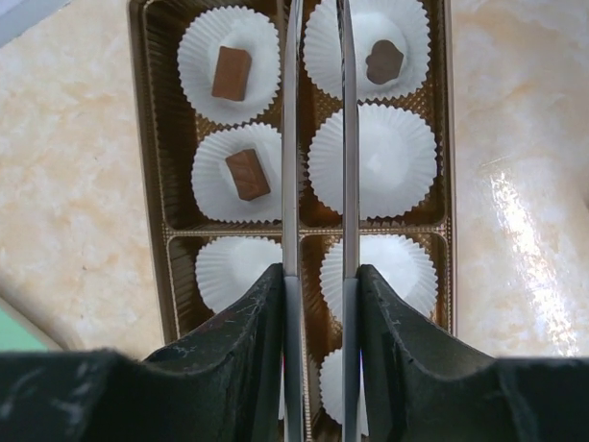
To centre the tray seen at (166,5) by trimming the frame, which side should I trim, right or left?
A: right
B: left
A: right

Dragging the tray seen at (166,5) to the left in the image: toward the centre or away from the centre?
A: toward the centre
B: away from the centre
B: away from the centre

From the camera's view, to sweep the brown chocolate cube seen at (232,72) away from the gripper, do you sweep to the right?
A: no
B: yes
A: no

